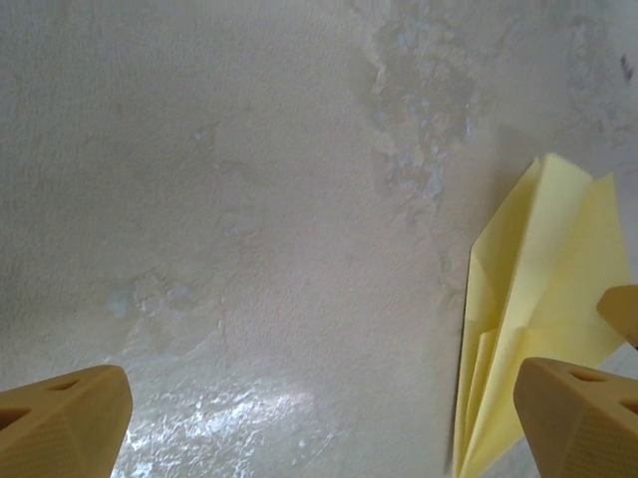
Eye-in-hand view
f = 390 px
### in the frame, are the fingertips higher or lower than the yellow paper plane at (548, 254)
In the frame, the fingertips appear lower than the yellow paper plane at (548, 254).

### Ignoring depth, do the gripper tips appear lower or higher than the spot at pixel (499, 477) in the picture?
The gripper tips are higher in the picture.

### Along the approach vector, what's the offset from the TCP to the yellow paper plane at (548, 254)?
Estimated 139 mm.

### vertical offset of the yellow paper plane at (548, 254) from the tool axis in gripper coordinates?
It's 41 mm down.

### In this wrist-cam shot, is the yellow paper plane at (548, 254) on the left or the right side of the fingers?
Right!

